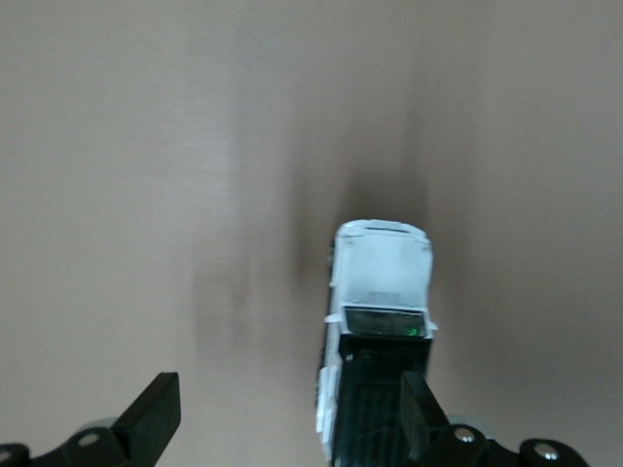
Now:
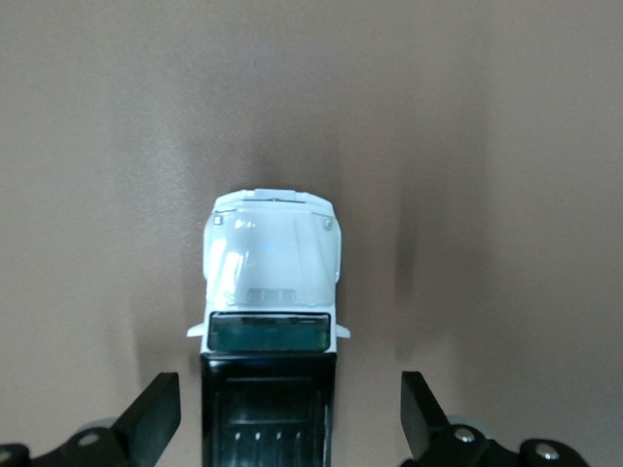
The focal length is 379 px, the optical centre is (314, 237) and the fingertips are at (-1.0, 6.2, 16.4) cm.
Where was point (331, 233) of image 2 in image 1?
[426, 255]
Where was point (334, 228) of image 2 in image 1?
[428, 252]
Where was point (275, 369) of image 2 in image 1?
[390, 347]
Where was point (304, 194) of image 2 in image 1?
[406, 225]
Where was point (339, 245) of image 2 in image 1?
[430, 264]
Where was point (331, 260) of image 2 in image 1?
[425, 274]
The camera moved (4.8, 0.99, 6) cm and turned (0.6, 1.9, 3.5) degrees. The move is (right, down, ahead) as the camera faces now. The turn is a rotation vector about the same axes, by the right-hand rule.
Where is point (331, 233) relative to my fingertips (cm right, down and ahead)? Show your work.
Match in image 1: (426, 255)
Lens distortion: small
Without the rotation = (426, 255) rotated by (-0.6, -1.9, -3.5) degrees = (414, 252)
Parallax in x = 414 - 331 = 83 px
Pixels from centre = 414 - 314 = 100 px
Depth = (focal length × move right - pixels from centre × move ahead) / parallax = (379 × 4.8 - 100 × 6) / 83 = (1819.2 - 600) / 83 = 1219.2 / 83 = 14.7 cm
Right of the camera = (x - centre x) × depth / focal length = (331 - 314) × 14.7 / 379 = 0.7 cm
Down from the camera = (y - centre y) × depth / focal length = (233 - 237) × 14.7 / 379 = -0.2 cm
Offset = (right, down, depth) - fingertips = (0.7, -0.2, 14.7) - (-1.0, 6.2, 16.4) = (1.7, -6.4, -1.7) cm
Between the fingers? no
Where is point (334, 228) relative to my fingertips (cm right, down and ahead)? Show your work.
Match in image 1: (428, 252)
Lens distortion: small
Without the rotation = (428, 252) rotated by (-0.6, -1.9, -3.5) degrees = (415, 249)
Parallax in x = 415 - 334 = 81 px
Pixels from centre = 415 - 314 = 101 px
Depth = (focal length × move right - pixels from centre × move ahead) / parallax = (379 × 4.8 - 101 × 6) / 81 = (1819.2 - 606) / 81 = 1213.2 / 81 = 15.0 cm
Right of the camera = (x - centre x) × depth / focal length = (334 - 314) × 15.0 / 379 = 0.8 cm
Down from the camera = (y - centre y) × depth / focal length = (228 - 237) × 15.0 / 379 = -0.4 cm
Offset = (right, down, depth) - fingertips = (0.8, -0.4, 15.0) - (-1.0, 6.2, 16.4) = (1.8, -6.6, -1.4) cm
Between the fingers? no
